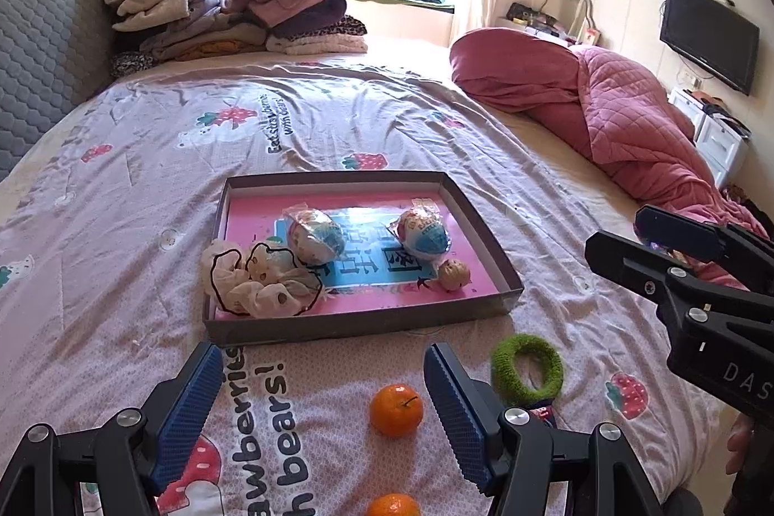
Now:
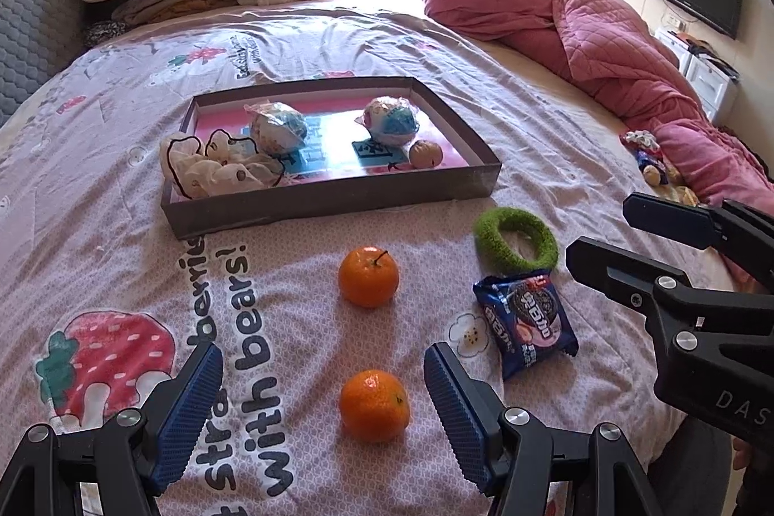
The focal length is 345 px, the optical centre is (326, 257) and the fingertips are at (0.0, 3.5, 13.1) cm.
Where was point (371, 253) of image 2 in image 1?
[402, 394]
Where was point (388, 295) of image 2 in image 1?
[413, 427]
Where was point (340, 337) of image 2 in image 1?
[369, 462]
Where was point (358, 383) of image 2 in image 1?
[383, 507]
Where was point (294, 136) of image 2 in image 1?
[332, 252]
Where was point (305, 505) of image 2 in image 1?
out of view
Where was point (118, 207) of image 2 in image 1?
[152, 299]
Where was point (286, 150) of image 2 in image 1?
[322, 263]
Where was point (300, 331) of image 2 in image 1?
[335, 455]
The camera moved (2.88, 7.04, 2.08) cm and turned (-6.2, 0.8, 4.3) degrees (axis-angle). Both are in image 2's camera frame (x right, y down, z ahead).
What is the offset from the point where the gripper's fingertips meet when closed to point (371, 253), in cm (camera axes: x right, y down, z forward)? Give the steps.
Same point in image 1: (402, 394)
Lens distortion: too large to triangulate
Depth ≈ 21.5 cm
Right of the camera = (x − centre x) × depth ÷ focal length = (371 − 326) × 21.5 ÷ 345 = 2.8 cm
Down from the camera = (y − centre y) × depth ÷ focal length = (253 − 257) × 21.5 ÷ 345 = -0.2 cm
Offset = (right, down, depth) − fingertips = (2.8, -0.2, 21.5) − (0.0, 3.5, 13.1) = (2.8, -3.7, 8.4) cm
Between the fingers? no
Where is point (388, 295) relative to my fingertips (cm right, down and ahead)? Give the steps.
Same point in image 1: (413, 427)
Lens distortion: too large to triangulate
Depth ≈ 21.4 cm
Right of the camera = (x − centre x) × depth ÷ focal length = (388 − 326) × 21.4 ÷ 345 = 3.8 cm
Down from the camera = (y − centre y) × depth ÷ focal length = (295 − 257) × 21.4 ÷ 345 = 2.4 cm
Offset = (right, down, depth) − fingertips = (3.8, 2.4, 21.4) − (0.0, 3.5, 13.1) = (3.8, -1.1, 8.3) cm
Between the fingers? no
